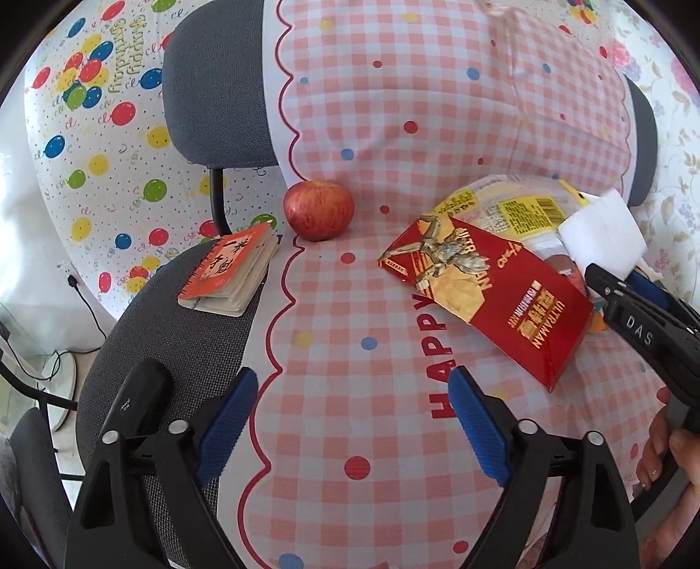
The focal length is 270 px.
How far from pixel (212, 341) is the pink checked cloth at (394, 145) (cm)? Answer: 26.8
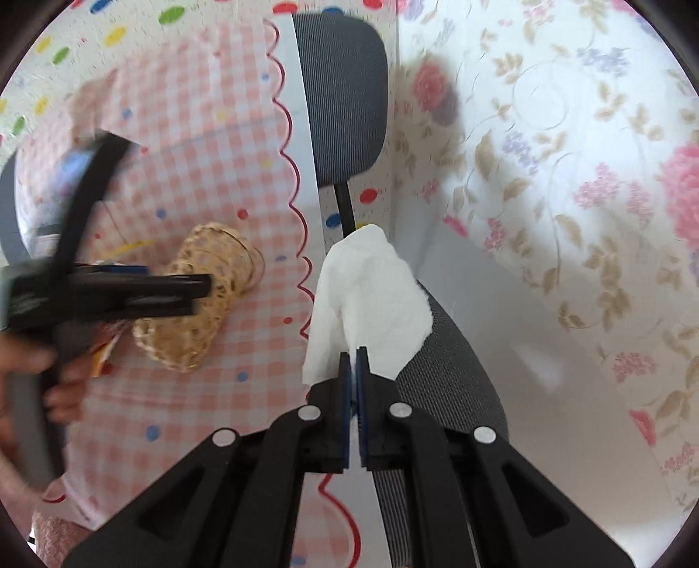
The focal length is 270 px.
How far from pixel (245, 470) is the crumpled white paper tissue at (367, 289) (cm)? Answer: 10.6
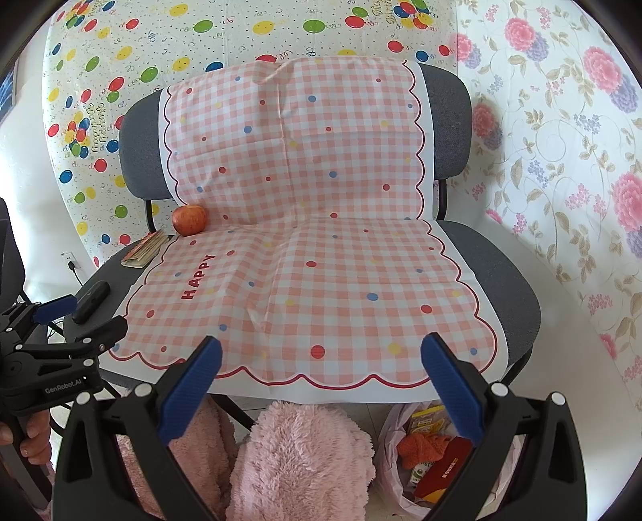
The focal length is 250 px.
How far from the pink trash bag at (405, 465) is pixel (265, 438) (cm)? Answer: 33.0
